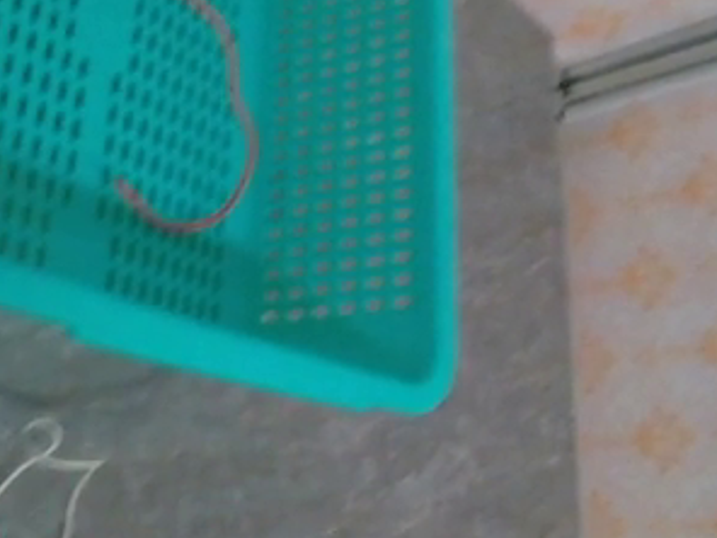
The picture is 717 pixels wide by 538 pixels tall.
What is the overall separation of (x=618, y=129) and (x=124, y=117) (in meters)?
0.59

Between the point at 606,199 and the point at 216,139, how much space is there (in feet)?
1.69

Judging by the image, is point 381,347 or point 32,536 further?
point 381,347

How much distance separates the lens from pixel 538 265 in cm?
75.4

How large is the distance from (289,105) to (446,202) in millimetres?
105

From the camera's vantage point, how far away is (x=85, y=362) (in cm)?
39.1

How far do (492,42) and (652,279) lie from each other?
25.6 cm

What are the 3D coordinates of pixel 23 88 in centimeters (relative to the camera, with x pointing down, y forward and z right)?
(-7.4, 38.5, -13.8)

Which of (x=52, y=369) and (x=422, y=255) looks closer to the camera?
(x=52, y=369)

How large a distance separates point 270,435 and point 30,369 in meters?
0.14

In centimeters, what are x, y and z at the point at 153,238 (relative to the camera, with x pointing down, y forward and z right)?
(-1.4, 42.8, -9.3)

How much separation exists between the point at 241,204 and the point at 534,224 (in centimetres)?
34.3

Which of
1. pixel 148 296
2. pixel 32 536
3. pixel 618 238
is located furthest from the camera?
pixel 618 238

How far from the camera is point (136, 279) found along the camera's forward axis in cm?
41.6

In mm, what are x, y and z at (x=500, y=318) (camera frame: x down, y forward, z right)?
(35, 687, 100)

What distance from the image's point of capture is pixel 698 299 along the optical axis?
816mm

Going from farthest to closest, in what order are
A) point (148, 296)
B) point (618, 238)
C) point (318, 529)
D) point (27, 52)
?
point (618, 238), point (318, 529), point (148, 296), point (27, 52)

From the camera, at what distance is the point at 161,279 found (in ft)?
1.41

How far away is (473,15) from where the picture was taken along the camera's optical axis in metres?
0.74

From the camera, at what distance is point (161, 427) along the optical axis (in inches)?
16.45

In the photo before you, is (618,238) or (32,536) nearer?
(32,536)

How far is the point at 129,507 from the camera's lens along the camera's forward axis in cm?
39.5

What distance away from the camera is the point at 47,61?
39.9 cm
